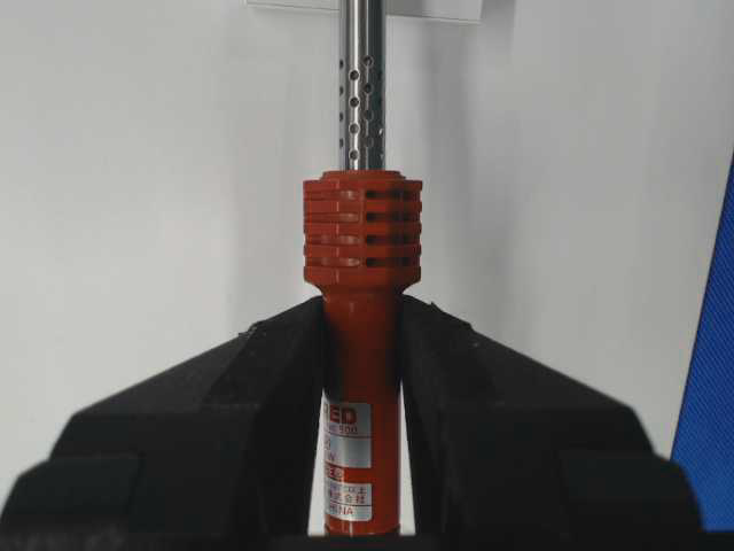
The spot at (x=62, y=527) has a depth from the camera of 6.6 cm.
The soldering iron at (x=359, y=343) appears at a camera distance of 15.0 cm.
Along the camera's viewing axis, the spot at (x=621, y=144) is 21.3 cm out.
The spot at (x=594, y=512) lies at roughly 7.0 cm from the camera.
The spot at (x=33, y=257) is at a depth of 19.6 cm.
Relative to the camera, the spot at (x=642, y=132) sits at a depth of 21.3 cm.
